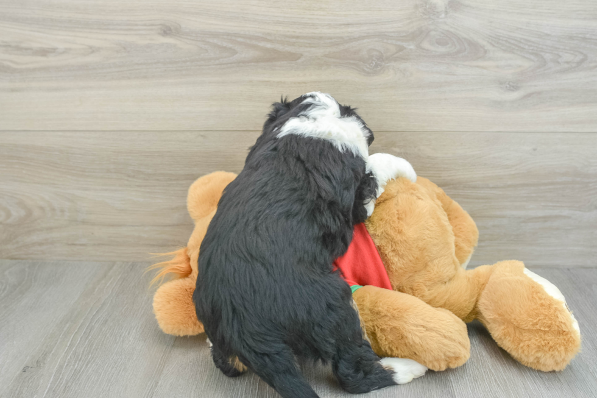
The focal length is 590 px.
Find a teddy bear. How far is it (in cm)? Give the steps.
Position in the image: (409, 284)
Edges: (166, 253), (571, 311)
Apparent span = sqrt((571 - 166)**2 + (311 - 253)**2) = 409 px
Actual span ~ 44.2 cm
Distance from the camera = focal length * actual span / apparent span = 590 * 44.2 / 409 = 63.8 cm
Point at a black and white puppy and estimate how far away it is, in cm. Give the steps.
Position in the image: (295, 251)
Edges: (281, 392), (312, 92)
Apparent span = sqrt((312 - 281)**2 + (392 - 92)**2) = 302 px
Actual span ~ 29.3 cm
Distance from the camera = focal length * actual span / apparent span = 590 * 29.3 / 302 = 57.2 cm
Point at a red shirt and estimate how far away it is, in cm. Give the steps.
Position in the image: (362, 261)
Edges: (354, 225), (372, 285)
Apparent span = sqrt((372 - 354)**2 + (285 - 225)**2) = 63 px
Actual span ~ 6.7 cm
Distance from the camera = focal length * actual span / apparent span = 590 * 6.7 / 63 = 62.7 cm
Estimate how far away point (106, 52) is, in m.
0.760
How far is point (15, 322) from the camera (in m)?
0.732
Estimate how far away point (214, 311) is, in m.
0.563
